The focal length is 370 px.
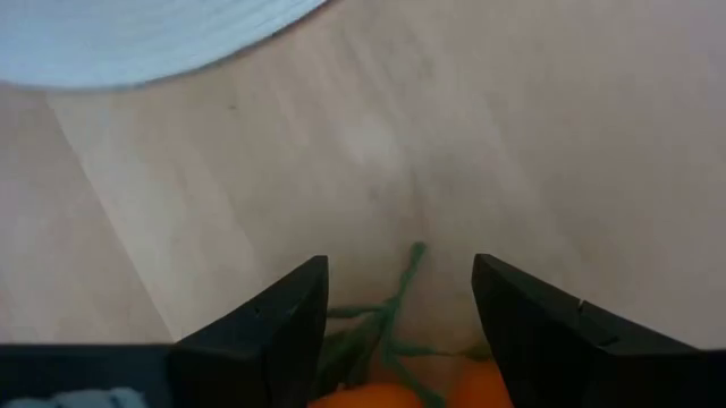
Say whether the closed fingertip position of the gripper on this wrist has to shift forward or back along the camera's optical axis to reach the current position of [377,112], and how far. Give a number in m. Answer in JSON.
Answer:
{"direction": "forward", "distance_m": 0.019}

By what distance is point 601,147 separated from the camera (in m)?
0.12

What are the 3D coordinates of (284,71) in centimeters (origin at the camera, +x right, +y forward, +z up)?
(-2.9, 13.4, 4.9)

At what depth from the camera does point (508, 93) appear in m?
0.12

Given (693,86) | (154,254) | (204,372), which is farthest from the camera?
(154,254)

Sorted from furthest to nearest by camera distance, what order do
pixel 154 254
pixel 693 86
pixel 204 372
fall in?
pixel 154 254 > pixel 693 86 > pixel 204 372

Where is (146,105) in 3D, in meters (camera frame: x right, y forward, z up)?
(-0.085, 0.143, 0.039)

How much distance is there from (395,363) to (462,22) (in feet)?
0.39

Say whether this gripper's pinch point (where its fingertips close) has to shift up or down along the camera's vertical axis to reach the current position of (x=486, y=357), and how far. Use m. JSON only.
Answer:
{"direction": "down", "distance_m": 0.032}

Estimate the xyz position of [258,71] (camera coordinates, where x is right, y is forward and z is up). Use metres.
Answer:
(-0.039, 0.135, 0.050)

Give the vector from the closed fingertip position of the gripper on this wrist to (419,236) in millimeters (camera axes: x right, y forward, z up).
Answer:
(8, 17, 8)

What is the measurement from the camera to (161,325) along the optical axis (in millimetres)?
143

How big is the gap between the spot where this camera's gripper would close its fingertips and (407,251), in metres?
0.02

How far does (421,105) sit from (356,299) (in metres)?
0.07

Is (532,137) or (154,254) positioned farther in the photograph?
(154,254)

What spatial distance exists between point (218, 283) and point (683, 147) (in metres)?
0.16

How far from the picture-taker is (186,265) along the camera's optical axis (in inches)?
5.56

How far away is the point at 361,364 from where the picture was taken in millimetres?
126

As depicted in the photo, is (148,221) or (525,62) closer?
(525,62)

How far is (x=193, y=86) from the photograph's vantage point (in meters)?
0.14

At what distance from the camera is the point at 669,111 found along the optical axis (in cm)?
11.2

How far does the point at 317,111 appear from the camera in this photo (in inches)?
5.19

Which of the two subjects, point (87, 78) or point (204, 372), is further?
point (87, 78)

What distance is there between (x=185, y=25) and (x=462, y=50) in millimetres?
102

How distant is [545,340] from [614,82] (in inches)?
3.56

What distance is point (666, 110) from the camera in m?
0.11

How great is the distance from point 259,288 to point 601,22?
14.6 centimetres
